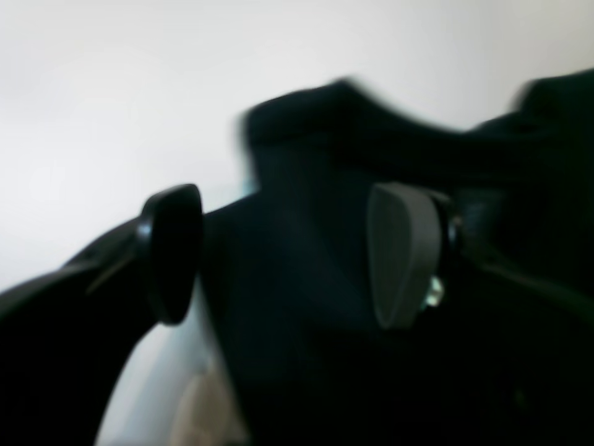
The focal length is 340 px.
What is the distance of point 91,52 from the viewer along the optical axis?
141mm

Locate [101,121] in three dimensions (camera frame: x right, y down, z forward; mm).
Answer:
(-82, -42, 139)

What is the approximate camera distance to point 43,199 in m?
0.128

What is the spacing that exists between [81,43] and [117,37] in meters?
0.015

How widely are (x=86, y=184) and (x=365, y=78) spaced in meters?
0.146

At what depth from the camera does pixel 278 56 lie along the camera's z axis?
169 mm

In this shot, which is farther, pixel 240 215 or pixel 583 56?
pixel 583 56

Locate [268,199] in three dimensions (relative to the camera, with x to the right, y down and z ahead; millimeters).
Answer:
(-11, -9, 135)

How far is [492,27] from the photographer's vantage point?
0.220 m

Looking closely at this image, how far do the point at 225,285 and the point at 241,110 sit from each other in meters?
0.083

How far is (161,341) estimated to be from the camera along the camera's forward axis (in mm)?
134

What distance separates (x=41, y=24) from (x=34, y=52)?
13 millimetres

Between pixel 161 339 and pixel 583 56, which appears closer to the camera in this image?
pixel 161 339

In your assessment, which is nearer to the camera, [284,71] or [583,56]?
[284,71]

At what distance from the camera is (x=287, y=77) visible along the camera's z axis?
0.169 metres

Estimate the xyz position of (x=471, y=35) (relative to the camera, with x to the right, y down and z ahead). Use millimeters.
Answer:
(109, -117, 213)

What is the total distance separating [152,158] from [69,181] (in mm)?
33

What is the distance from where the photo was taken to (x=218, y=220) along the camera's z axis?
0.428 feet

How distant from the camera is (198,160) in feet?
0.490

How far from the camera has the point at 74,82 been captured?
0.137 meters

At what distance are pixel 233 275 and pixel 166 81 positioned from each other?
93mm
